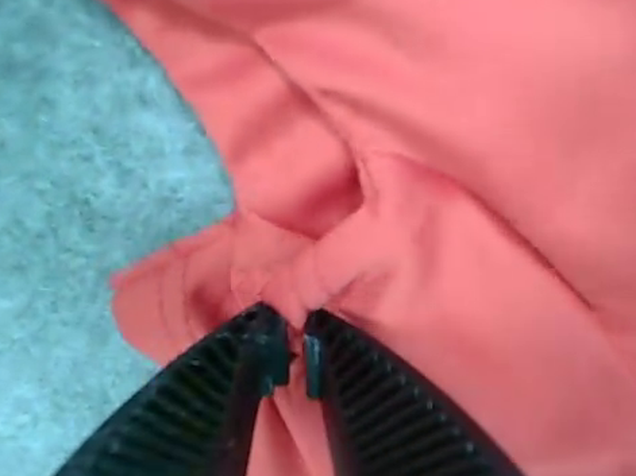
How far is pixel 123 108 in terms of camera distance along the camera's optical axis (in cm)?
11.9

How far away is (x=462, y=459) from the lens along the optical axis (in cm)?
8.9

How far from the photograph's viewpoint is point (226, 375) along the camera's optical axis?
10.8 cm

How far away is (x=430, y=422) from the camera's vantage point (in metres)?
0.10

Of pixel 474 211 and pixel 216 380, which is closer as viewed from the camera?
pixel 216 380

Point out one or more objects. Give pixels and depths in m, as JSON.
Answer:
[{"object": "red shirt", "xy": [488, 194], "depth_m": 0.124}]

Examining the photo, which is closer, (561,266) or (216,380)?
(216,380)

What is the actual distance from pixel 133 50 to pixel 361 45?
0.04 metres

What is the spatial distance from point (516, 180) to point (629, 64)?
0.093 feet

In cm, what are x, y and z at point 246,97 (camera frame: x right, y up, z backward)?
(-1.3, 2.6, -11.6)

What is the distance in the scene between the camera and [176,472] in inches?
3.43

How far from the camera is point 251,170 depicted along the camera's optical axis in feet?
0.40

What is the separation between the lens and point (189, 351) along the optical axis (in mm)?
111

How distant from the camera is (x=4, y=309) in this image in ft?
0.46

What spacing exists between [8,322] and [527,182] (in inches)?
4.67

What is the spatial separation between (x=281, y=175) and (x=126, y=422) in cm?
5.3

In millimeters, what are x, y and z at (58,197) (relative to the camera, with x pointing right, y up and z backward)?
(-53, 8, -128)
